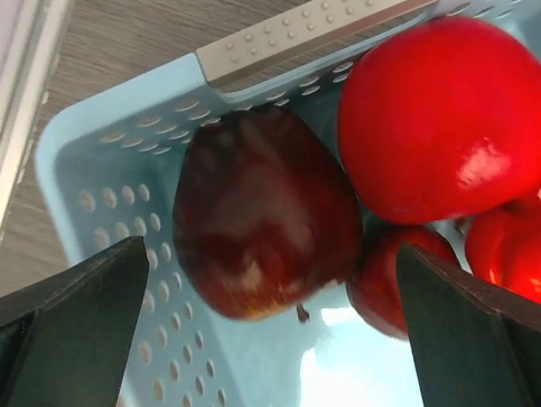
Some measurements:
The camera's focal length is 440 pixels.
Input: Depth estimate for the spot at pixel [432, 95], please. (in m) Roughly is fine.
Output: 0.14 m
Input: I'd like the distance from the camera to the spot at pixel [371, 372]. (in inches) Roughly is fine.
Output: 9 in
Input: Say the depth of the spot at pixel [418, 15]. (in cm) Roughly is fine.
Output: 14 cm
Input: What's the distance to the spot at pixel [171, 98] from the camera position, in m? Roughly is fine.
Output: 0.14 m
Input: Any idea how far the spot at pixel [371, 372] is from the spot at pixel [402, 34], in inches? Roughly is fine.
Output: 6 in
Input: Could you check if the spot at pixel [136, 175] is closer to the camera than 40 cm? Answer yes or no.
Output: Yes
